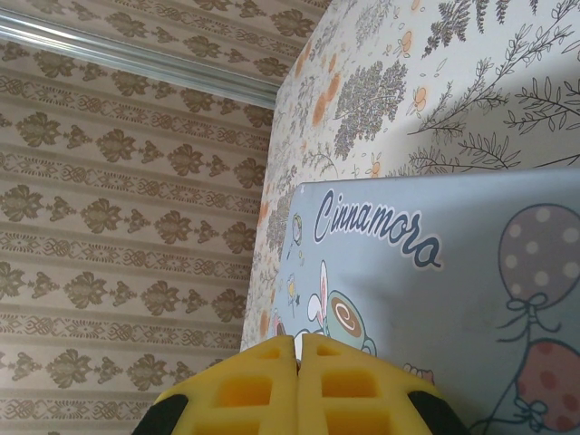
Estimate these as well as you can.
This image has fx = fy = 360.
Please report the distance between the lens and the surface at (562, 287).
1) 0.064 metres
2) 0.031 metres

1

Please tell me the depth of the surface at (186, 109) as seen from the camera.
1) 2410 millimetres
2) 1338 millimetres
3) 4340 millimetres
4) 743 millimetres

4

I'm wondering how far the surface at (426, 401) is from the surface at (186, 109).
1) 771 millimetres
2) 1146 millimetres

1

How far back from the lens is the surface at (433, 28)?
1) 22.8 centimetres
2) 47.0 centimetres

1

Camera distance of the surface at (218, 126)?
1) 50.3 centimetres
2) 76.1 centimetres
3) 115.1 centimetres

2

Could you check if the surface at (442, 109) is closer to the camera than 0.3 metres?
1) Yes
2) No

1

